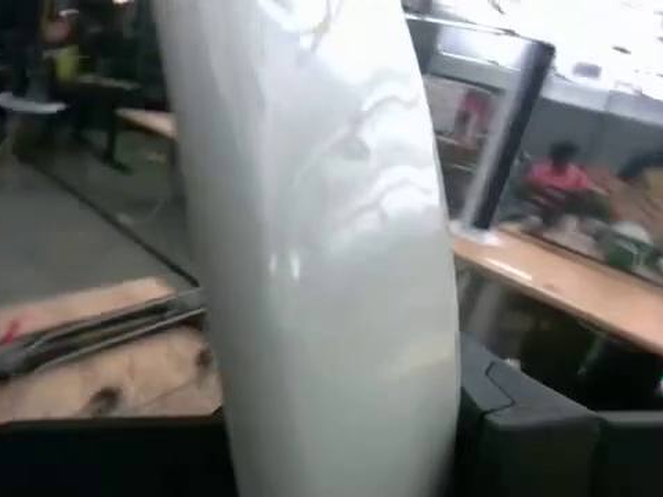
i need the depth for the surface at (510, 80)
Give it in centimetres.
approximately 196 cm
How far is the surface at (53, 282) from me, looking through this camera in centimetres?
approximately 246 cm
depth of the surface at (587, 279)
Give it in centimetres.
approximately 202 cm
